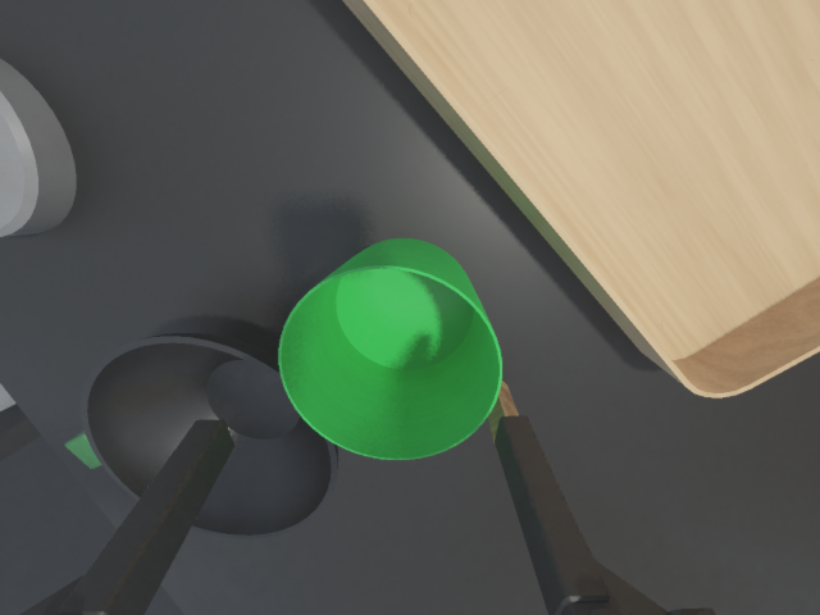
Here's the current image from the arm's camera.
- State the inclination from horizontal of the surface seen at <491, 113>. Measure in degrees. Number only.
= 0
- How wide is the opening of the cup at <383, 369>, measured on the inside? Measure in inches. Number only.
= 3.2
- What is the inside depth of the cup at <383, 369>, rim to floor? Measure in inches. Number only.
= 2.6
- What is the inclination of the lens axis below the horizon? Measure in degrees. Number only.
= 69
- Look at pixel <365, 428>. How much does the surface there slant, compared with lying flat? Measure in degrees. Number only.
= 90
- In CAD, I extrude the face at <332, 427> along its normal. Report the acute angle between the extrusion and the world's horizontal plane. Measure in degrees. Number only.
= 0
